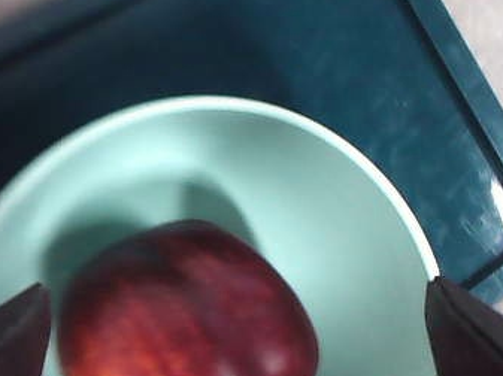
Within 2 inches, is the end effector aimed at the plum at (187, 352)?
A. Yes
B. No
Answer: A. Yes
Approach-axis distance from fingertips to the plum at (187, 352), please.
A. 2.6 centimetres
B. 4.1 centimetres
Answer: A. 2.6 centimetres
